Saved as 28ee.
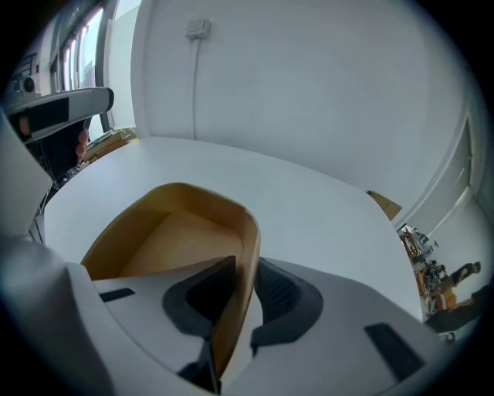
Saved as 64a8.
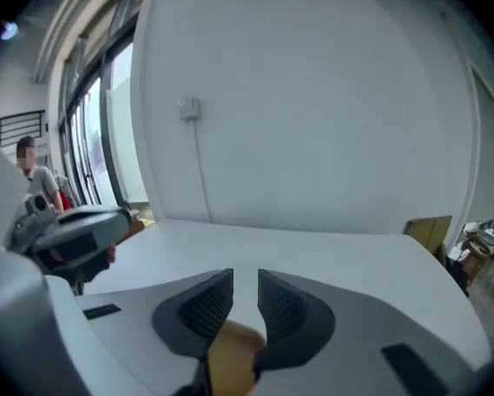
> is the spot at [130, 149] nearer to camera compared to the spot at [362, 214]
No.
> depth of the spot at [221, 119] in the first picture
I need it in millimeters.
456 millimetres.
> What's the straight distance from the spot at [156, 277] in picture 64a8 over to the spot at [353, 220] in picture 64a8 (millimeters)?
770 millimetres.
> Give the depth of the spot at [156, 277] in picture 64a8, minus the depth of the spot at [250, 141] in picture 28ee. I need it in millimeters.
-181 millimetres.
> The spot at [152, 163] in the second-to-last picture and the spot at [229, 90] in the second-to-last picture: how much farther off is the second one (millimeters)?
55 millimetres.
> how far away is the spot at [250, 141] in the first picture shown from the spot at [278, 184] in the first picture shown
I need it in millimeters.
286 millimetres.
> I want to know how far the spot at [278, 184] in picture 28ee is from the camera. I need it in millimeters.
325 millimetres.
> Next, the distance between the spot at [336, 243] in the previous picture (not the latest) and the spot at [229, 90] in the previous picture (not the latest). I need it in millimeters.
626 millimetres.
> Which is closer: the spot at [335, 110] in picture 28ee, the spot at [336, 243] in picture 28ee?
The spot at [336, 243] in picture 28ee.
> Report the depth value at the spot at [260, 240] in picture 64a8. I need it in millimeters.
457 millimetres.
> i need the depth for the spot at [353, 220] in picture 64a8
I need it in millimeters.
473 millimetres.
